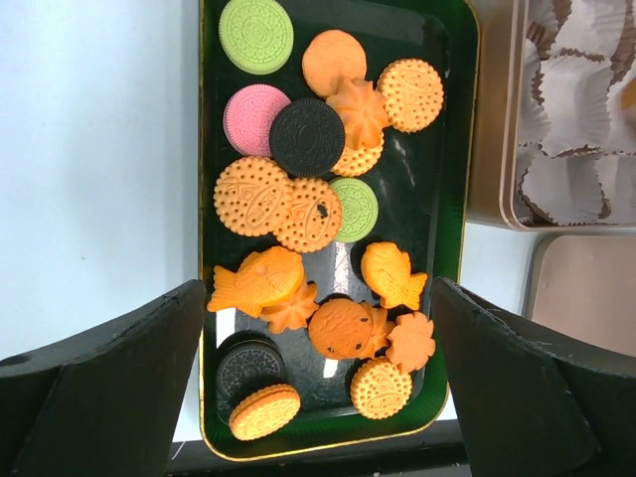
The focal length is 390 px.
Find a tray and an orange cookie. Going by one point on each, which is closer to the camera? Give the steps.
Tray: at (418, 178), depth ~ 28.4 cm
Orange cookie: at (334, 57), depth ~ 24.5 cm
Depths: 24.5 < 28.4
Closer: orange cookie
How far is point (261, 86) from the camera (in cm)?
23.6
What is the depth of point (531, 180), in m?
0.294
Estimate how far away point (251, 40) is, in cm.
22.9
